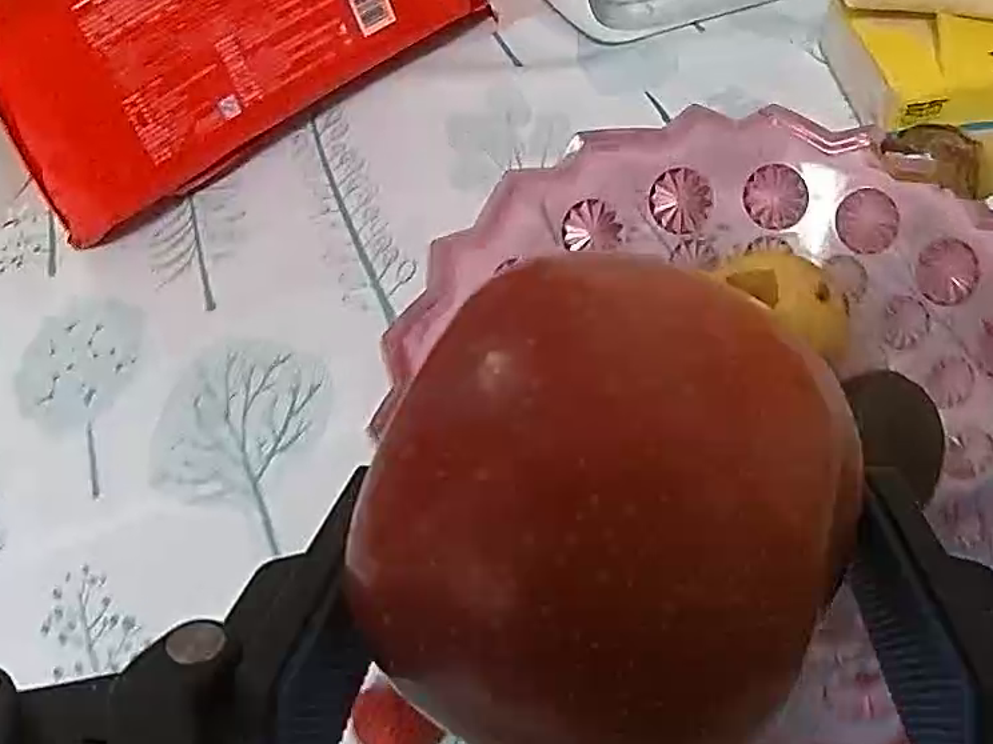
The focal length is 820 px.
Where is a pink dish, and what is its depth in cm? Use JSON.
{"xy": [956, 294], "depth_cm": 33.4}
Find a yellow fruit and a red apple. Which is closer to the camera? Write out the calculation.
Yellow fruit: pixel (770, 270), depth ~ 32.1 cm
Red apple: pixel (601, 540), depth ~ 7.9 cm
Comparison: 7.9 < 32.1
Closer to the camera: red apple
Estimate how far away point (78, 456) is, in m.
0.334
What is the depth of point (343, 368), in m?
0.366
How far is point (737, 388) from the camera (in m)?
0.086
